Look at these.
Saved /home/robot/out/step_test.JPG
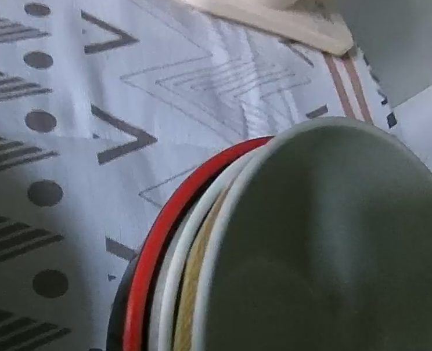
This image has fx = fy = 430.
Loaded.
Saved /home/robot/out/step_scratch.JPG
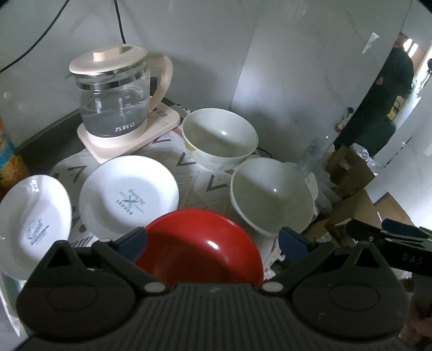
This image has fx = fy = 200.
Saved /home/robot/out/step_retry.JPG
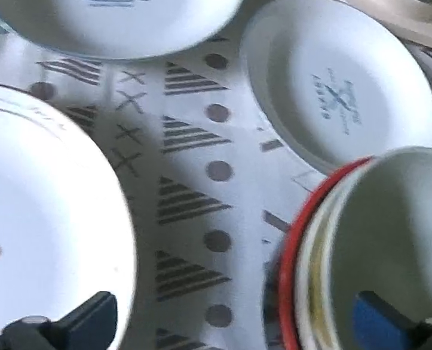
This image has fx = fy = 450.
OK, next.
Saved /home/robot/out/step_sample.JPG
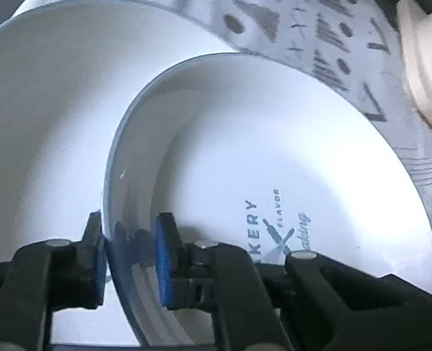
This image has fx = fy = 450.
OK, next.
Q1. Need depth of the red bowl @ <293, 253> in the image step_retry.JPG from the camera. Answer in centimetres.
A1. Approximately 20.1 cm.

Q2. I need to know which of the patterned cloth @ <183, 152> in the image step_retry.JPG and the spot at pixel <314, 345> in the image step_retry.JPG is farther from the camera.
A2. the patterned cloth @ <183, 152> in the image step_retry.JPG

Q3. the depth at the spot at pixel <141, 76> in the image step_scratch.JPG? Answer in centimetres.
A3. The spot at pixel <141, 76> in the image step_scratch.JPG sits about 30.9 cm away.

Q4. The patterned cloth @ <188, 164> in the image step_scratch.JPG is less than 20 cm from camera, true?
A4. No.

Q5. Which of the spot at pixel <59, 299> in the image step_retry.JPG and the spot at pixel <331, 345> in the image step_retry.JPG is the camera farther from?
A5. It would be the spot at pixel <59, 299> in the image step_retry.JPG.

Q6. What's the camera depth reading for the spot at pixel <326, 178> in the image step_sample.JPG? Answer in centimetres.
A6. The camera is 23.5 cm from the spot at pixel <326, 178> in the image step_sample.JPG.

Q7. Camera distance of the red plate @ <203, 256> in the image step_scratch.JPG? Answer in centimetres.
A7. That's 28.3 cm.

